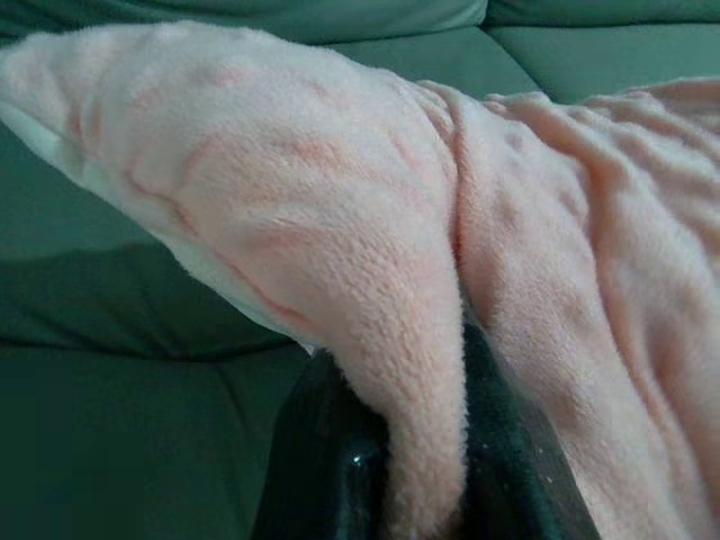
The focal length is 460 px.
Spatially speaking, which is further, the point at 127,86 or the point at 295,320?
the point at 127,86

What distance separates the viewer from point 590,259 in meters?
0.108

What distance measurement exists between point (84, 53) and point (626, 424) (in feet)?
0.474

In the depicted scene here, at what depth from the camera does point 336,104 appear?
8.3cm

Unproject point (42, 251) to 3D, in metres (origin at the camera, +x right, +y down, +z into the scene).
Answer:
(-0.186, -0.013, 0.261)

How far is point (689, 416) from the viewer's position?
0.092 meters

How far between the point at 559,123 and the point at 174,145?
0.413 feet

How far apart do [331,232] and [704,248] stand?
10.2 cm

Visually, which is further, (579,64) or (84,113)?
(579,64)

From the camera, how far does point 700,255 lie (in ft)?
0.357

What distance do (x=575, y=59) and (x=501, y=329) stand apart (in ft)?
1.926

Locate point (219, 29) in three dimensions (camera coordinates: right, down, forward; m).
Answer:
(-0.034, -0.058, 0.107)

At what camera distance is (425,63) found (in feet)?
1.532

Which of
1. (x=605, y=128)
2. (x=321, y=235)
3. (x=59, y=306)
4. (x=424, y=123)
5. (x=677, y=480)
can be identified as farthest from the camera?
(x=59, y=306)

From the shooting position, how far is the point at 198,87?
8.6 centimetres

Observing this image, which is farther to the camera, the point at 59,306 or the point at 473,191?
the point at 59,306

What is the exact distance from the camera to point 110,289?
254 millimetres

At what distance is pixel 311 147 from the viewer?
0.070 meters

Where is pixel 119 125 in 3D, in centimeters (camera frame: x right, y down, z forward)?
(-5.1, -3.1, 9.4)

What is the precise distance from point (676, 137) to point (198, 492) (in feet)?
0.858

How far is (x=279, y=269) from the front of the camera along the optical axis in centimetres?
6.3

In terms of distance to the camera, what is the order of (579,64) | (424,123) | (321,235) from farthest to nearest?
(579,64) → (424,123) → (321,235)

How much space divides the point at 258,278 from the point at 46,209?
28.0 cm
